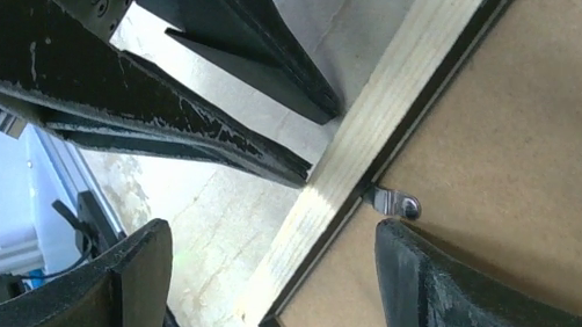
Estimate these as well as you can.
Distance from the fingertips to the metal clip at (394,203): 3.6 centimeters.
